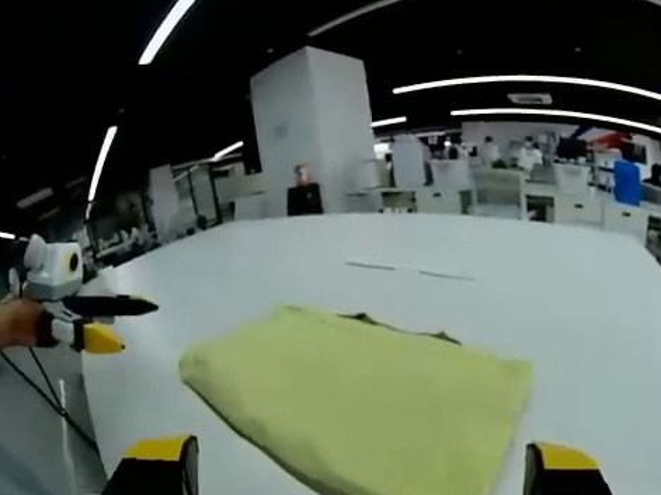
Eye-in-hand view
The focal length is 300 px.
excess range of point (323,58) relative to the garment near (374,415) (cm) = 269.4
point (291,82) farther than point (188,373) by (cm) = 264.2
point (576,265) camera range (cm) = 45.5
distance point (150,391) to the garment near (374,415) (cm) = 28.8
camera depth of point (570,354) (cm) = 23.4
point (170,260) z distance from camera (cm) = 117.1
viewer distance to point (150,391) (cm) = 30.1
